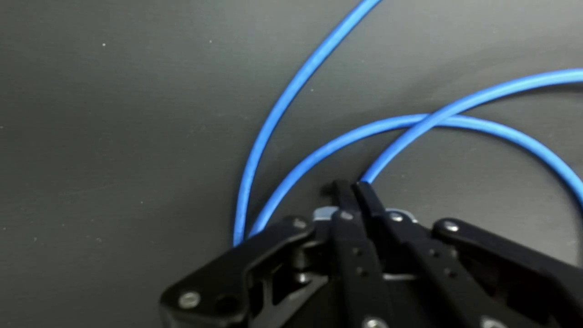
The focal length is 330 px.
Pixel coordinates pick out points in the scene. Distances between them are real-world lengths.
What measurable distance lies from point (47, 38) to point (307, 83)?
129 mm

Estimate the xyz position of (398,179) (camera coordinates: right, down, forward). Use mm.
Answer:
(56, 7, 177)

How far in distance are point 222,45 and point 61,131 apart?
96 millimetres

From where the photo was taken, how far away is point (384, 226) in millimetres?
127

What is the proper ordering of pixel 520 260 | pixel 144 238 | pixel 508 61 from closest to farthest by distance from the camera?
pixel 520 260, pixel 508 61, pixel 144 238

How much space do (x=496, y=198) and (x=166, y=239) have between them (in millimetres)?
181

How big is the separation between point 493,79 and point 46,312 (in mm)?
278

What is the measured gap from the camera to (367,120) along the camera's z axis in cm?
17.1

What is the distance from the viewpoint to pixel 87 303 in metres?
0.20

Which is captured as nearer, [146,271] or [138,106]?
[138,106]

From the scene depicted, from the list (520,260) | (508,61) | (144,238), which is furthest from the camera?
(144,238)

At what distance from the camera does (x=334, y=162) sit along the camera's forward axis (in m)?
0.17

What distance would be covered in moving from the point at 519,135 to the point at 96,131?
0.704 feet

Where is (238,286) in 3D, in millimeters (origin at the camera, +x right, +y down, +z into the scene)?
(-15, 32, 90)

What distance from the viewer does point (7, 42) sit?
0.538 ft

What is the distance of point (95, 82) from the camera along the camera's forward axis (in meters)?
0.17

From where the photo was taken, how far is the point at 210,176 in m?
0.18

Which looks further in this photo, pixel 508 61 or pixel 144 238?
pixel 144 238

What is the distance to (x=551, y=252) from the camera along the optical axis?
0.610 feet

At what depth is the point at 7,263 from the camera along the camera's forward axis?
0.623 ft

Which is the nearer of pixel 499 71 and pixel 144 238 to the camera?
pixel 499 71

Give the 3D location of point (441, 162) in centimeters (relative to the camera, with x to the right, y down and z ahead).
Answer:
(7.7, -0.2, 17.5)

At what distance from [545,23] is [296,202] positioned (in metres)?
0.15
